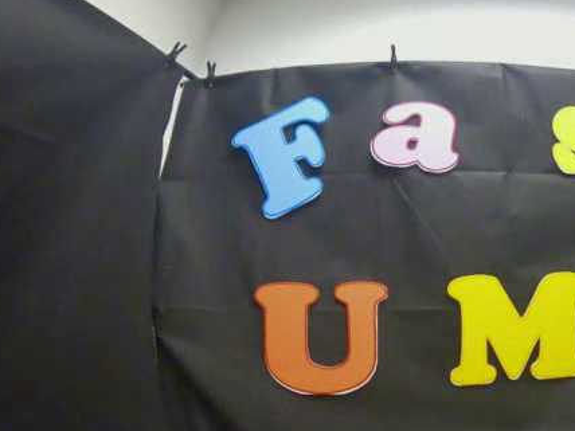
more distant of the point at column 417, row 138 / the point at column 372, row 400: The point at column 417, row 138.
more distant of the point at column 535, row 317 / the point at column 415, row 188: The point at column 415, row 188.
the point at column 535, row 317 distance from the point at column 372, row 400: 431 millimeters.
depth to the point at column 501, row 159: 938 millimeters.
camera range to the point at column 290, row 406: 891 millimeters.
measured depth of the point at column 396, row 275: 942 millimeters.
